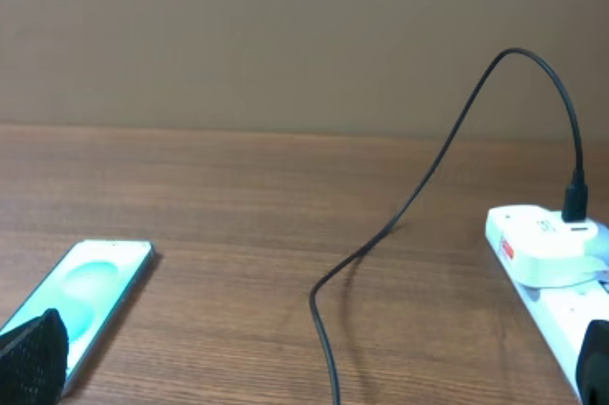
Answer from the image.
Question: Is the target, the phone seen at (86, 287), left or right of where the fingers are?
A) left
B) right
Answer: A

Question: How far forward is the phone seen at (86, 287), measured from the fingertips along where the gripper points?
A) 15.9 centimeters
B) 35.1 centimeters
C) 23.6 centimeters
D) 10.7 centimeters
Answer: C

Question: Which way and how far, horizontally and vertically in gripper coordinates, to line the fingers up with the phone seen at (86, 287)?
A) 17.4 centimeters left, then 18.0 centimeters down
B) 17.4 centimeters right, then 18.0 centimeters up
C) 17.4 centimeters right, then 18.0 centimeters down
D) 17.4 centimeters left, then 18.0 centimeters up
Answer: A

